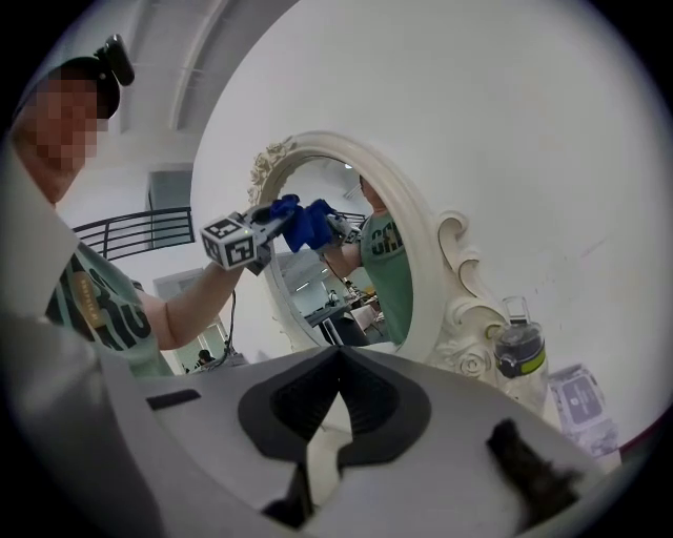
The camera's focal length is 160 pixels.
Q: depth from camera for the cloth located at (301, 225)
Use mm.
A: 344 mm
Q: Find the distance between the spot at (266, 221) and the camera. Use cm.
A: 32.6 cm
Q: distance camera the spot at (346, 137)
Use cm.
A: 23.2 cm
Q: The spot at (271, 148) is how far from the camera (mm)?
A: 339 mm
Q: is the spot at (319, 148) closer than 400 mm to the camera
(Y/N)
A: Y
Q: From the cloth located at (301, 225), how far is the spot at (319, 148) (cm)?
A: 16.5 cm
